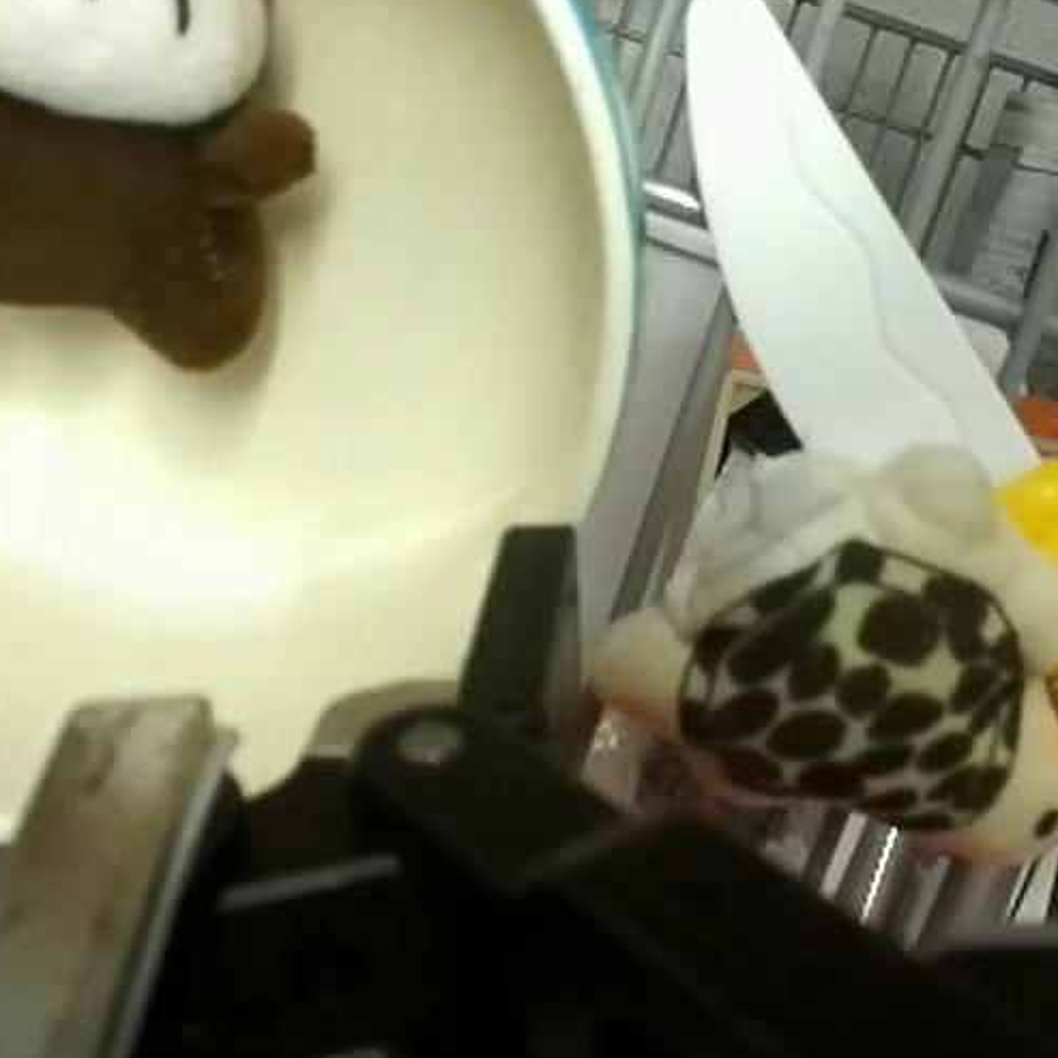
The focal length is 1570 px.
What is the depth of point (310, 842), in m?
0.112
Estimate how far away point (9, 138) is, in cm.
17.5
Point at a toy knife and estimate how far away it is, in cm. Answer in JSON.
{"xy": [870, 368], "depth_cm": 21.1}
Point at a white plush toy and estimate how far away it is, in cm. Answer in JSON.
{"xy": [850, 636], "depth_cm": 19.4}
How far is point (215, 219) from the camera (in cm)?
18.8
